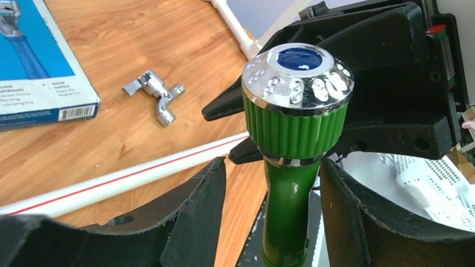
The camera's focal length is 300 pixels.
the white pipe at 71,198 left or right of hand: Left
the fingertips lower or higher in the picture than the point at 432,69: Lower
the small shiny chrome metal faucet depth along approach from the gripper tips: 0.240 meters
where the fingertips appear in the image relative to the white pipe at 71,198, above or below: Above
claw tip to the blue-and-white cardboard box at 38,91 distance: 0.304 meters
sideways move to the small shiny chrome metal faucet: 0.185 meters to the left
